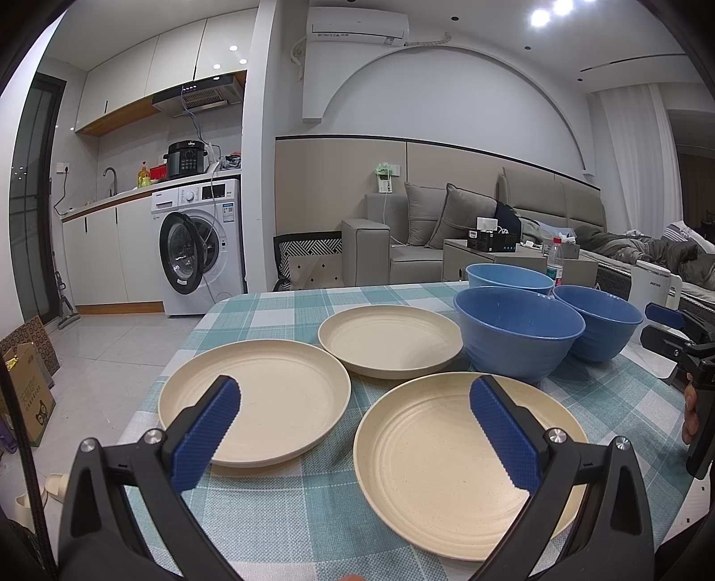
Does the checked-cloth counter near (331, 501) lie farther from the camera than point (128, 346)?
No
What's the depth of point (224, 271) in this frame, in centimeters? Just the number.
152.8
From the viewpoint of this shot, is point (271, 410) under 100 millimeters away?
No
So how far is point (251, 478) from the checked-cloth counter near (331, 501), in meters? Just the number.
0.064
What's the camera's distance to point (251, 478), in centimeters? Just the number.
16.8
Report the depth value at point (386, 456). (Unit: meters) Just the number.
0.189
